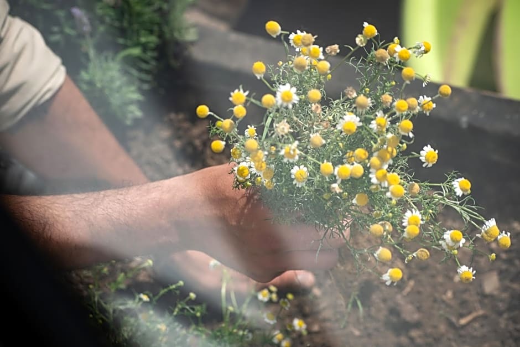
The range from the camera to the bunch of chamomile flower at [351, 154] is 64.5 cm.
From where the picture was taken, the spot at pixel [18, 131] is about 96.1 cm away.
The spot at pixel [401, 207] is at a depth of 68.0 cm.
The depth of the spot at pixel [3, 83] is 89.3 cm.
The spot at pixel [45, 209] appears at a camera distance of 80.3 cm.
